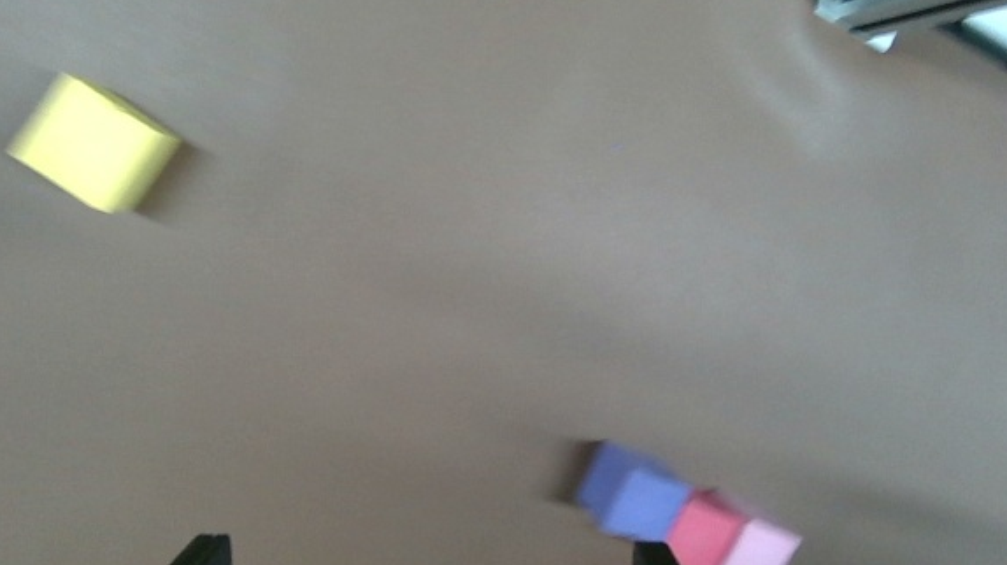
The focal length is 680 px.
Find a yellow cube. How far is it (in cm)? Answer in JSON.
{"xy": [93, 144], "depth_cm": 42.6}
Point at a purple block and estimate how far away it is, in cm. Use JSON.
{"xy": [635, 497], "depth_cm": 55.9}
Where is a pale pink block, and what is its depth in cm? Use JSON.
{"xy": [764, 548], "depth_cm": 59.8}
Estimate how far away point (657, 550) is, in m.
0.142
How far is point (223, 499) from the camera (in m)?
0.551
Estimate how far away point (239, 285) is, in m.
0.518
